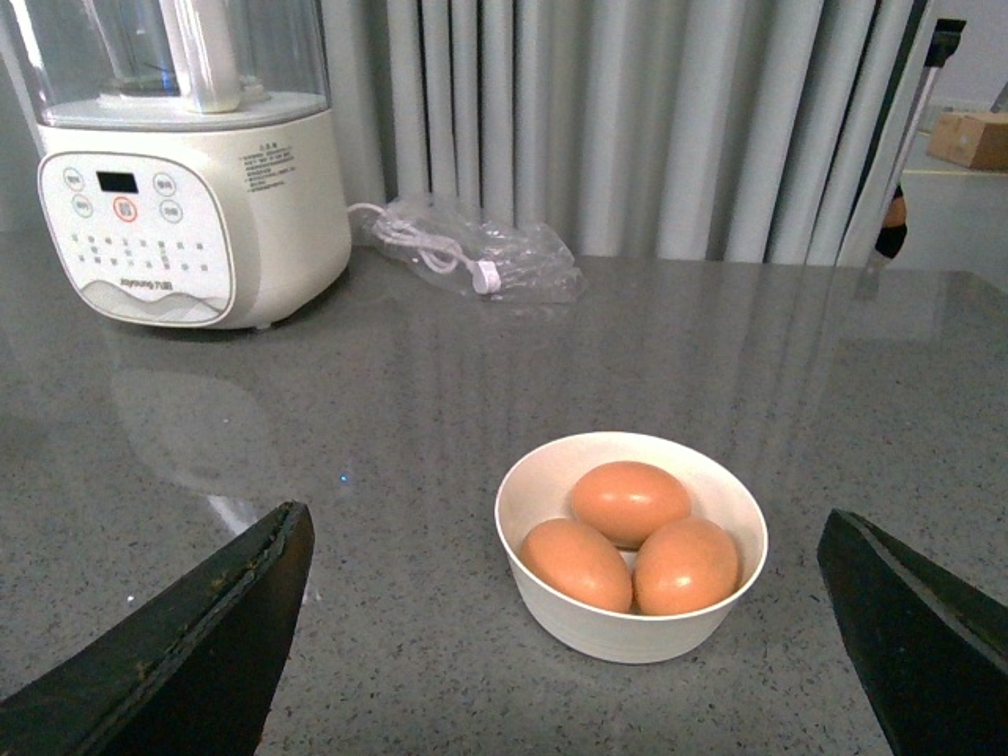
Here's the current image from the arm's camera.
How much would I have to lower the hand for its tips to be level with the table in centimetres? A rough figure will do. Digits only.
16
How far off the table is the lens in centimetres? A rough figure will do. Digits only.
23
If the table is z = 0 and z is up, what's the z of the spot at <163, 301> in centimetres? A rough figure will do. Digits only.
5
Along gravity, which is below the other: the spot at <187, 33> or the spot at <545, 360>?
spot at <545, 360>
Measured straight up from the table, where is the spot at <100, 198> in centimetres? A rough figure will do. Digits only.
12
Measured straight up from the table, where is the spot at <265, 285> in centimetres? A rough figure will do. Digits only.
5
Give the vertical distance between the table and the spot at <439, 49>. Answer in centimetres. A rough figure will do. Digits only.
21
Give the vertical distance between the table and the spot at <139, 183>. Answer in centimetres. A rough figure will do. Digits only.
14
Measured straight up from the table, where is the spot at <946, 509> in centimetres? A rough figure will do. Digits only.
0
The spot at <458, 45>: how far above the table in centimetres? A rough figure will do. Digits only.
22
